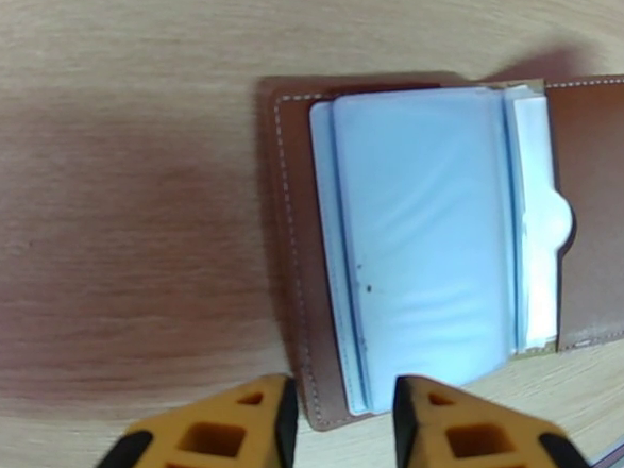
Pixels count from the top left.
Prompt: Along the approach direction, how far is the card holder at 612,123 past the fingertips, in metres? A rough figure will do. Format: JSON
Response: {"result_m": 0.08}

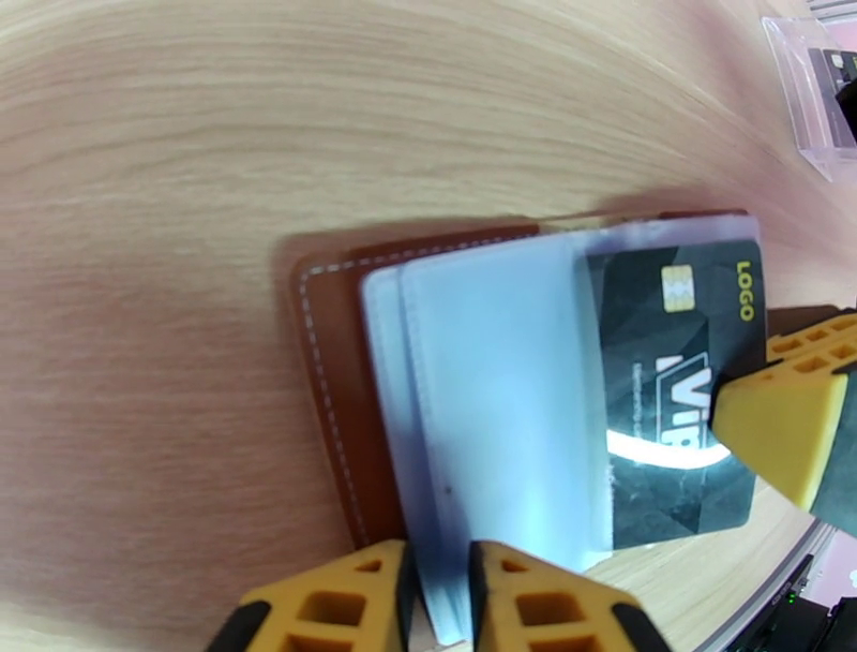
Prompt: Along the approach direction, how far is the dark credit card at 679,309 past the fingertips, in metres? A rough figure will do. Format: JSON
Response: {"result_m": 0.03}

